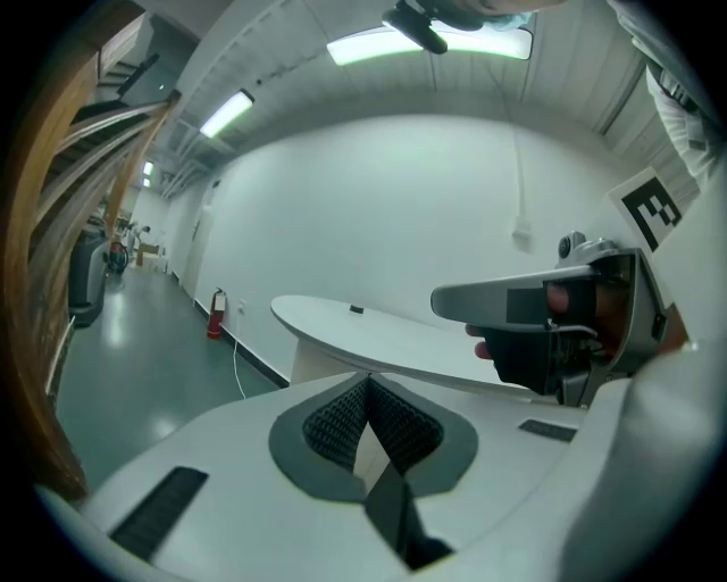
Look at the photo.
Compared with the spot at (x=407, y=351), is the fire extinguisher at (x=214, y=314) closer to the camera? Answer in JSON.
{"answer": false}
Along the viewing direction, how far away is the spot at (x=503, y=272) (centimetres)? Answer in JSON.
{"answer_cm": 67.2}
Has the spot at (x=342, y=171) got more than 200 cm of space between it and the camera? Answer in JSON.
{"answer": false}
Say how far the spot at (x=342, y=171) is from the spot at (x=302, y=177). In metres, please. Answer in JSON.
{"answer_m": 0.363}
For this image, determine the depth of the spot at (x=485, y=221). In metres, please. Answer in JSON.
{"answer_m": 0.716}
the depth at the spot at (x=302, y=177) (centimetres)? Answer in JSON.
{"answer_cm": 115.8}
